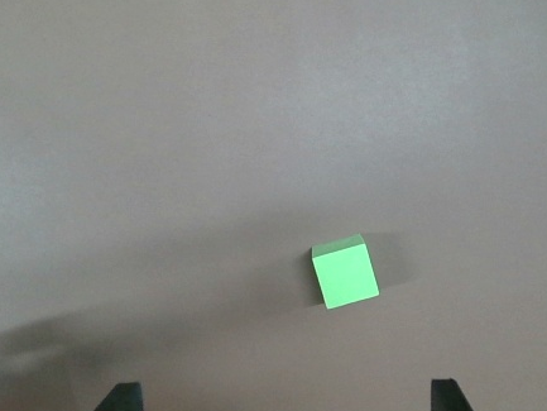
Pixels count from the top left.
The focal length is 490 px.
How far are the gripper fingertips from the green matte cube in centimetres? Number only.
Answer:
37.3
